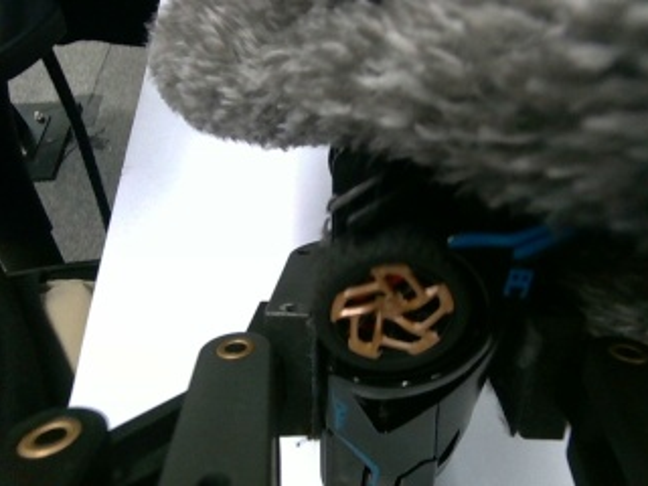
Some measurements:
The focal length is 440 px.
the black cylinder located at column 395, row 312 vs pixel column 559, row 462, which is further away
Pixel column 559, row 462.
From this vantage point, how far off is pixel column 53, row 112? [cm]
About 129.4 centimetres.
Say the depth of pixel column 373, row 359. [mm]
About 71 millimetres.
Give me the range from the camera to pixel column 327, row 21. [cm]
About 7.3 centimetres.
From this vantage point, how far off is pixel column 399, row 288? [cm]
About 7.2 centimetres.
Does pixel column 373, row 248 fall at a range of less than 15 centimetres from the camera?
Yes.
